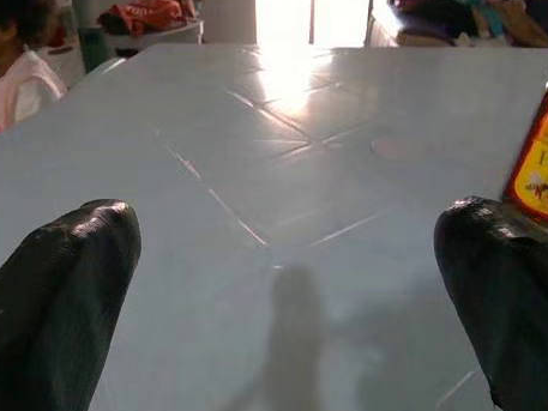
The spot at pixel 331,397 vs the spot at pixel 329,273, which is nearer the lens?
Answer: the spot at pixel 331,397
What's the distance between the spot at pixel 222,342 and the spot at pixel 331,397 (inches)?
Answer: approx. 2.1 inches
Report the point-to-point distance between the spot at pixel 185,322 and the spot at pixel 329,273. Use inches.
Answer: approx. 3.1 inches
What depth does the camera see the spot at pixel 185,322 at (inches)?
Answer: approx. 9.1 inches
